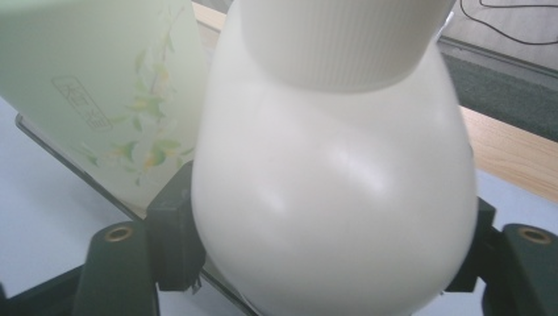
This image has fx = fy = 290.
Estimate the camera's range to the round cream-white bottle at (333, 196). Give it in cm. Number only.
5.1
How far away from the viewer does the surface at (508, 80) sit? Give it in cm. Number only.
121.5
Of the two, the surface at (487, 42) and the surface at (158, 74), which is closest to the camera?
surface at (158, 74)
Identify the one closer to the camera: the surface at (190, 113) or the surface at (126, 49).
surface at (126, 49)
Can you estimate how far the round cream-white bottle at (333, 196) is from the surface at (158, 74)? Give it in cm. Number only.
8.1
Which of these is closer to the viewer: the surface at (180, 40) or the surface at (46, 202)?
surface at (180, 40)
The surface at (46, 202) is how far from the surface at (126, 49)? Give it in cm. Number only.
22.6
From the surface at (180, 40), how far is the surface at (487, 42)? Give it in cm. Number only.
169.9
